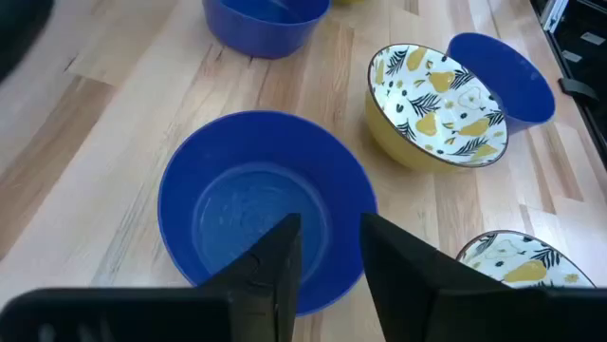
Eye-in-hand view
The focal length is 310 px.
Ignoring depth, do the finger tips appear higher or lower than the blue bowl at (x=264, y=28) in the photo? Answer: lower
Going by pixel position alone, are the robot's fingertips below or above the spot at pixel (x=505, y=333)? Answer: above
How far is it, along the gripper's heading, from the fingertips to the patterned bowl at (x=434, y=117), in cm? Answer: about 19.3 cm
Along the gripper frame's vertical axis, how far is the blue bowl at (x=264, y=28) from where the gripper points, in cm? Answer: up 8.3 cm
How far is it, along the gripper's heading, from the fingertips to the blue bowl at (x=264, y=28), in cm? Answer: about 18.5 cm
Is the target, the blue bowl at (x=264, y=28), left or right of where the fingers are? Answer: left
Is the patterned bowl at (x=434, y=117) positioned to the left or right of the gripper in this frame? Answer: right
